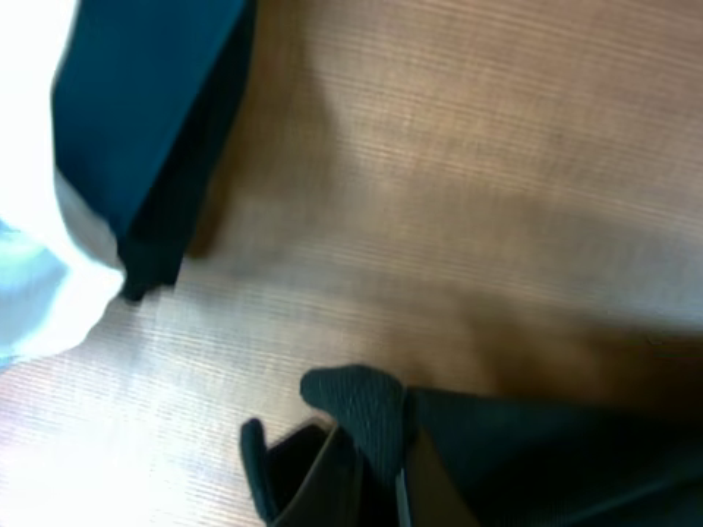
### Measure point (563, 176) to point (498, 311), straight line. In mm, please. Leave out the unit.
61

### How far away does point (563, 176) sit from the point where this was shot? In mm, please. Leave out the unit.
186

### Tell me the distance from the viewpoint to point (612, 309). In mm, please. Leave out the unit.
190

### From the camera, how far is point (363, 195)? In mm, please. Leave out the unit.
193

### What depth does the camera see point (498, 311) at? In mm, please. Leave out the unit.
194

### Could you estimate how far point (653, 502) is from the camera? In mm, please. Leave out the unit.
195

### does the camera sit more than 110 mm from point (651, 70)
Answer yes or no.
yes

